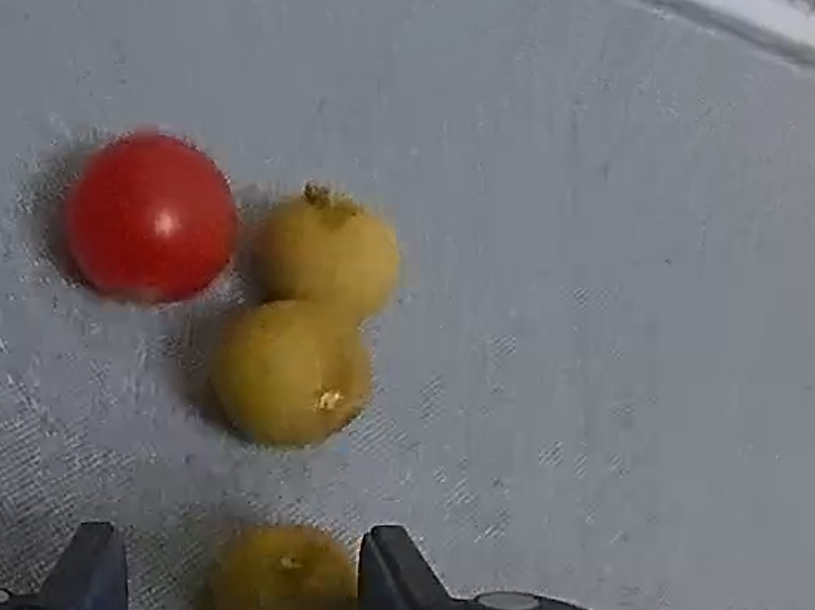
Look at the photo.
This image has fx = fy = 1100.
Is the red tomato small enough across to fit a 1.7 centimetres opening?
No
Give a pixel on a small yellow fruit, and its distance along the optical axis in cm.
(285, 598), 17.4 centimetres
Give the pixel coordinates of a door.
Not found
